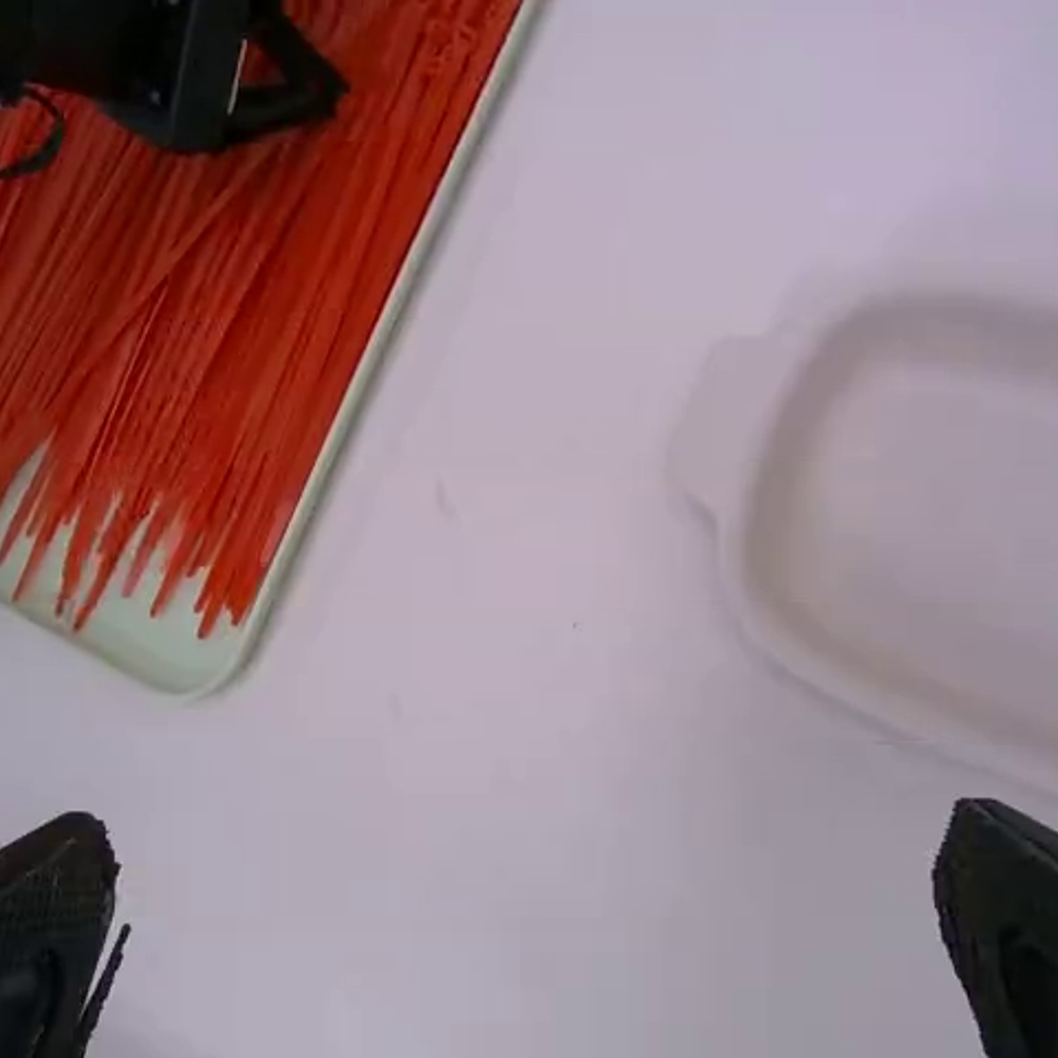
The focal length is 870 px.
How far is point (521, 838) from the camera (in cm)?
32.3
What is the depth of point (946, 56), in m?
0.327
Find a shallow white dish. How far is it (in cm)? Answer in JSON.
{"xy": [981, 532], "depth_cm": 29.7}
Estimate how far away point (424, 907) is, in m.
0.328
